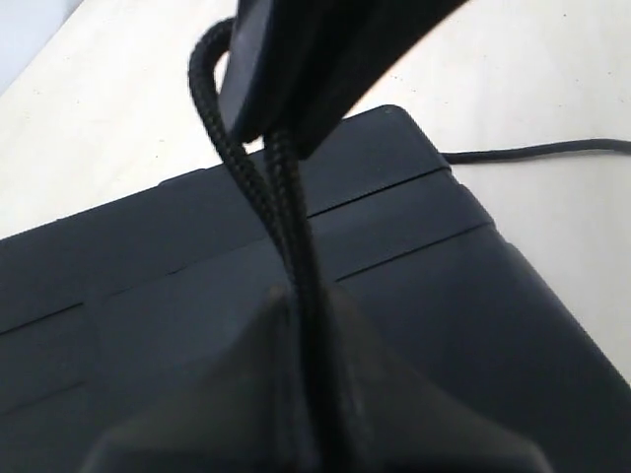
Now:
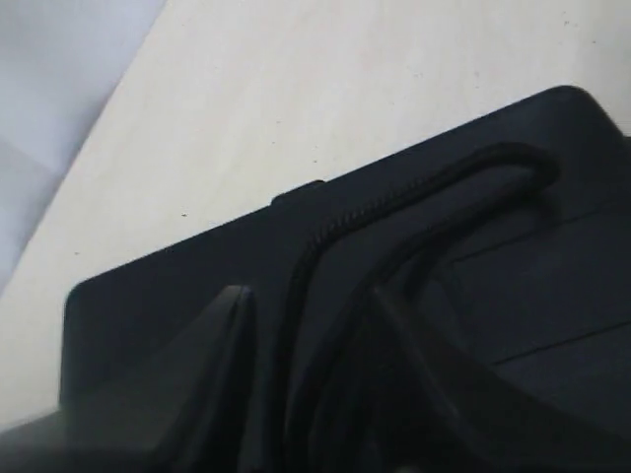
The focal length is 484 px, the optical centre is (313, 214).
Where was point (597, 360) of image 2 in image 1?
[408, 271]
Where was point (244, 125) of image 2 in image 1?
[125, 143]
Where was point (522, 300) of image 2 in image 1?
[359, 238]
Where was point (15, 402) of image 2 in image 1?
out of view
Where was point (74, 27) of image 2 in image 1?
out of view
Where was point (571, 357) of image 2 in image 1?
[391, 271]
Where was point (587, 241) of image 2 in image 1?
[401, 199]
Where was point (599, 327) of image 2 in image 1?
[410, 251]
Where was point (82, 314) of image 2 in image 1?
out of view
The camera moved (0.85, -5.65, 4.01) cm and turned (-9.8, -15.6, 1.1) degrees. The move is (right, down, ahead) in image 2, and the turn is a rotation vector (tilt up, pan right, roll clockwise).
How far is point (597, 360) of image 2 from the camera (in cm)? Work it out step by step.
Same point in image 1: (408, 271)
Lens distortion: small
With the camera's turn undone = (408, 271) rotated by (9.8, 15.6, -1.1) degrees = (556, 186)
Parallax in y = 186 - 360 = -174 px
Pixels from centre = 186 - 214 = -28 px
Depth = (focal length * move down - pixels from centre * move ahead) / parallax = (484 * (-5.65) - (-28) * 4.01) / (-174) = (-2734.6 - (-112.28)) / (-174) = -2622.32 / (-174) = 15.1 cm
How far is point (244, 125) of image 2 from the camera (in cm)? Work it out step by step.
Same point in image 1: (125, 143)
Lens distortion: small
With the camera's turn undone = (125, 143) rotated by (9.8, 15.6, -1.1) degrees = (259, 65)
Parallax in y = 65 - 125 = -60 px
Pixels from centre = 65 - 214 = -149 px
Depth = (focal length * move down - pixels from centre * move ahead) / parallax = (484 * (-5.65) - (-149) * 4.01) / (-60) = (-2734.6 - (-597.49)) / (-60) = -2137.11 / (-60) = 35.6 cm
